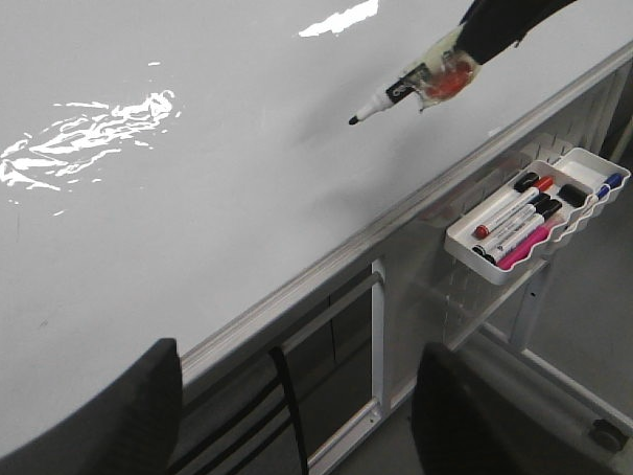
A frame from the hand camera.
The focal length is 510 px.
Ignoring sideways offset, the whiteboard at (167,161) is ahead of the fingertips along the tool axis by 23.7 centimetres.
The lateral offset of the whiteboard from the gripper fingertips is 8.3 centimetres to the left.
